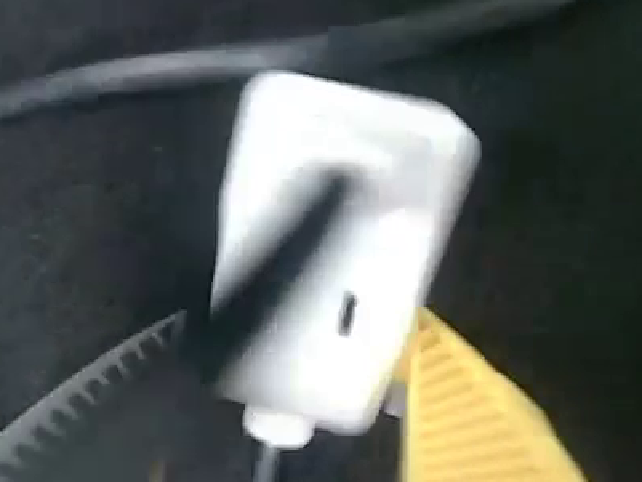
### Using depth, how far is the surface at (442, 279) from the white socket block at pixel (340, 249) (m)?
0.028

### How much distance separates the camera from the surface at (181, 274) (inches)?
4.8

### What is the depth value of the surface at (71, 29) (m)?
0.115

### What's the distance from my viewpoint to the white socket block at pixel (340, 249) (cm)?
10.3

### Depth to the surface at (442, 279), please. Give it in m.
0.125

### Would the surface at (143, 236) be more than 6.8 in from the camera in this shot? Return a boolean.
False

